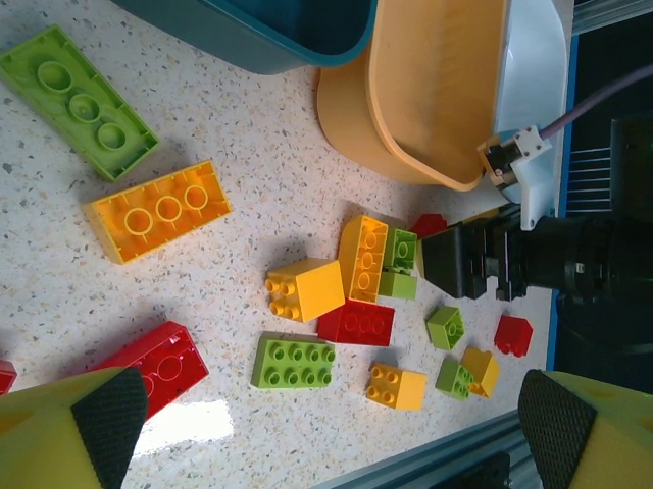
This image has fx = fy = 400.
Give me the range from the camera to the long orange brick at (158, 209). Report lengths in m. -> 0.198
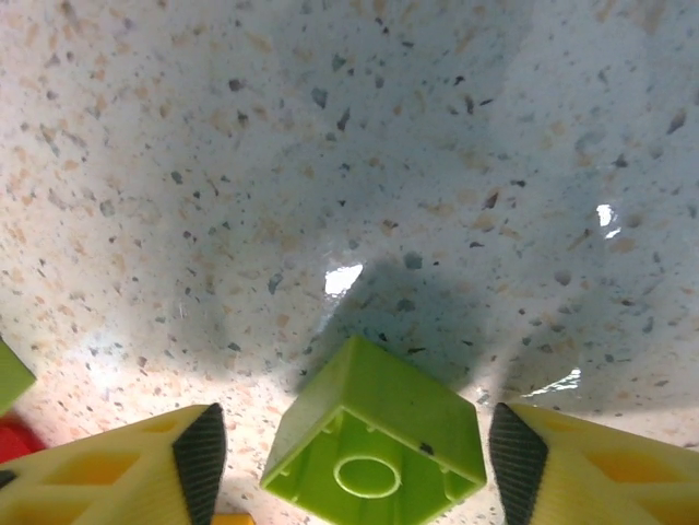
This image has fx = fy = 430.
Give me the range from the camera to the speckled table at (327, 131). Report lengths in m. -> 0.073
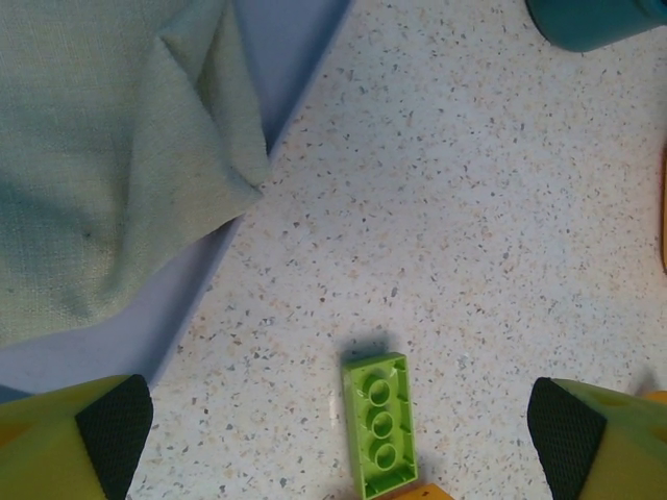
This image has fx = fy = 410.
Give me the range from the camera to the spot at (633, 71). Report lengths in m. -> 0.312
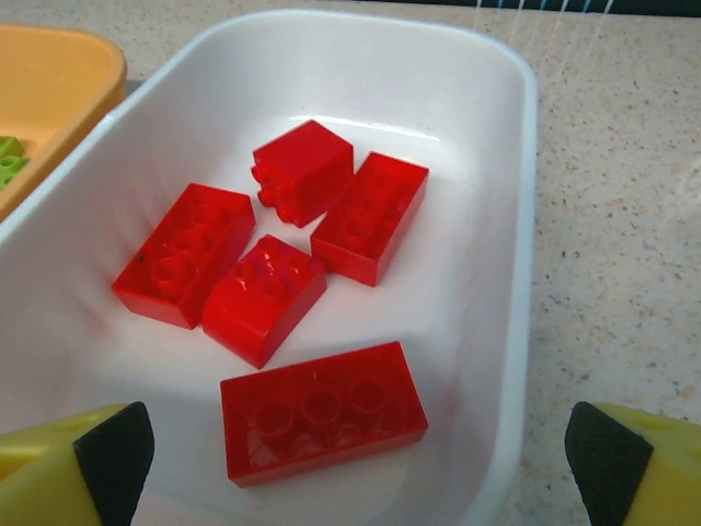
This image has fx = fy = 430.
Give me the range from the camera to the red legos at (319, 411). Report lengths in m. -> 0.139
